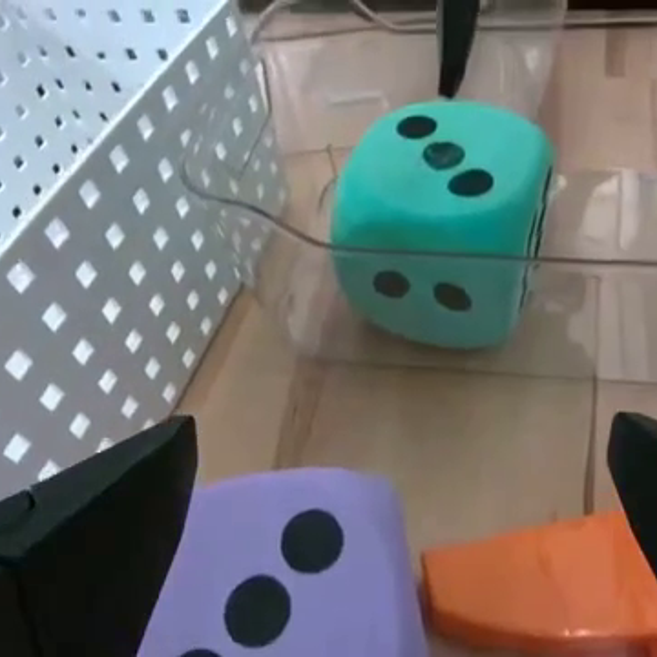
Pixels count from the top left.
[request] Suppose a haze effect is added that grows stronger toward the top of the picture; which of the teal die at (448, 166) or the purple die at (289, 581) looks hazier? Answer in JSON.
[reply] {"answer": "the teal die"}
[request] Using pixel coordinates with the origin at the top-left corner, does the purple die at (289, 581) have a larger x value than the teal die at (448, 166)? Answer in JSON.
[reply] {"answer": "no"}
[request] Of the statements the teal die at (448, 166) is nearer or the purple die at (289, 581) is nearer, regarding closeness to the lens, which one is an error? Answer in JSON.
[reply] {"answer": "the teal die is nearer"}
[request] Which side of the purple die at (289, 581), left or right in the image, would need padding to protect it from a sideways knock against the teal die at (448, 166)? Answer in JSON.
[reply] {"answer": "right"}
[request] Under the convention that brightness falls off with distance from the lens in a depth image, which object shows up more dimly, the purple die at (289, 581) or the teal die at (448, 166)? Answer in JSON.
[reply] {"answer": "the teal die"}
[request] With scissors working down from the picture's top, which of the teal die at (448, 166) or the purple die at (289, 581) do they reach first? Answer in JSON.
[reply] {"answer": "the teal die"}
